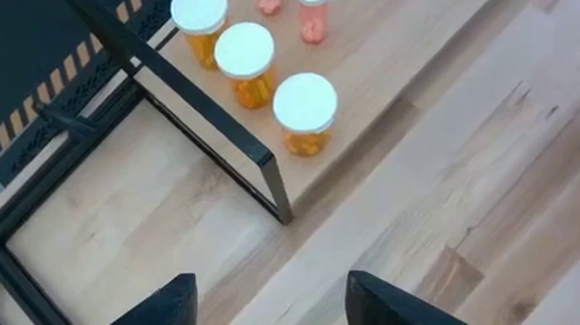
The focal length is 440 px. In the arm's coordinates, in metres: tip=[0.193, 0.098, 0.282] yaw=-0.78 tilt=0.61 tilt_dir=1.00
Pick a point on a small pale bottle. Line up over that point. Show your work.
Small pale bottle: at (245, 45)
Going straight down, the gripper lands at: (290, 319)
Offset right in the picture ≈ -0.024 m
Offset up in the picture ≈ 0.200 m
Picture right, in the arm's axes = (cos(yaw), sin(yaw)) = (cos(-0.78), sin(-0.78)) = (0.711, -0.703)
Picture up, in the arm's axes = (-sin(yaw), cos(yaw)) = (0.703, 0.711)
Move = offset right × picture right + offset up × picture up = -0.024 × (0.711, -0.703) + 0.200 × (0.703, 0.711) = (0.124, 0.159) m
New position = tip + move = (0.193, 0.098) + (0.124, 0.159) = (0.317, 0.257) m
Length of the move = √(0.124² + 0.159²) = 0.202 m
Lined up before the move (within 0.02 m)? 0.202 ≥ 0.02, so no
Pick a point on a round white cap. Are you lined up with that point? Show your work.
Round white cap: at (200, 2)
Going straight down, the gripper lands at: (290, 319)
Offset right in the picture ≈ -0.060 m
Offset up in the picture ≈ 0.241 m
Picture right, in the arm's axes = (cos(yaw), sin(yaw)) = (cos(-0.78), sin(-0.78)) = (0.711, -0.703)
Picture up, in the arm's axes = (-sin(yaw), cos(yaw)) = (0.703, 0.711)
Move = offset right × picture right + offset up × picture up = -0.060 × (0.711, -0.703) + 0.241 × (0.703, 0.711) = (0.127, 0.214) m
New position = tip + move = (0.193, 0.098) + (0.127, 0.214) = (0.320, 0.312) m
Length of the move = √(0.127² + 0.214²) = 0.249 m
Lined up (within 0.02 m)? 0.249 ≥ 0.02, so no
